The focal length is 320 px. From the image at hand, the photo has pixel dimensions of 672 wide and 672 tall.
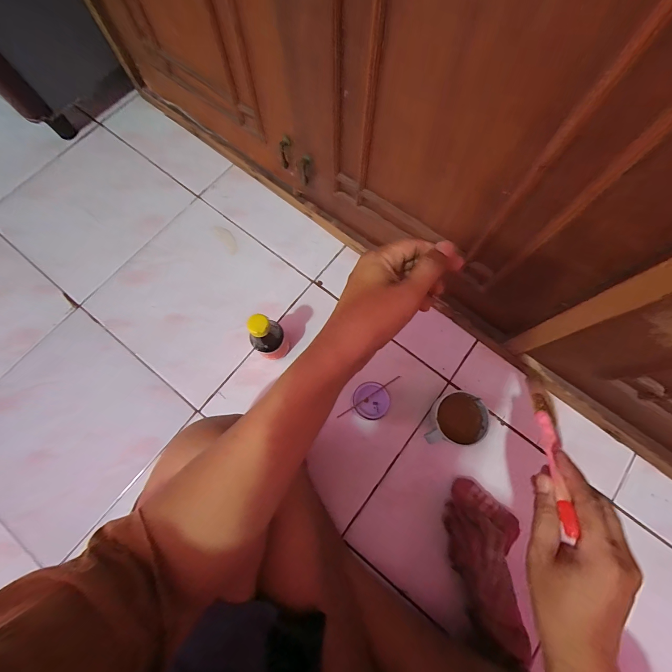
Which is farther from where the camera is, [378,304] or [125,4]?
[125,4]

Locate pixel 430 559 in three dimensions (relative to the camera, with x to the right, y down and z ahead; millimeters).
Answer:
(144, 342, 484)

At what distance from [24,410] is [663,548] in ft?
3.500

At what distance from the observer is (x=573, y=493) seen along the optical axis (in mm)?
275

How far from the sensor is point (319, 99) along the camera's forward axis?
15.12 inches

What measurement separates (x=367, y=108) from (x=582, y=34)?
0.194 m

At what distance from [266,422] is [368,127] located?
34.5 cm

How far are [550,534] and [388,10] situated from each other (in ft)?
1.534

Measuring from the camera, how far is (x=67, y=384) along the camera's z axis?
1.869ft

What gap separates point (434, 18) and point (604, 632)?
493 mm

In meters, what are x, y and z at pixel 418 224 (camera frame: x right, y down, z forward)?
(0.122, -0.165, 0.466)

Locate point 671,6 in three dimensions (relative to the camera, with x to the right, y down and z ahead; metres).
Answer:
(0.183, -0.179, 0.173)

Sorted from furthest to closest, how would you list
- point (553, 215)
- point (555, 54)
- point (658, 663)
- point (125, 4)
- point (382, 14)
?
point (125, 4) → point (658, 663) → point (553, 215) → point (382, 14) → point (555, 54)

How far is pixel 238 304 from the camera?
1.939 ft

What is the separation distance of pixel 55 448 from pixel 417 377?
2.143ft

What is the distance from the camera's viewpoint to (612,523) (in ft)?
0.859

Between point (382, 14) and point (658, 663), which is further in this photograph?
point (658, 663)

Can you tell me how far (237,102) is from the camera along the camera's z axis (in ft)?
1.693

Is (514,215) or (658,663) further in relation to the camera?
(658,663)

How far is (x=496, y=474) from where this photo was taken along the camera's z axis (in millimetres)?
508

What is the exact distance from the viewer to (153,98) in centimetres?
67.2

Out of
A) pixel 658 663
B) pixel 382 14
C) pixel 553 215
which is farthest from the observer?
pixel 658 663

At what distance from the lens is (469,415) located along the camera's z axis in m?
0.464
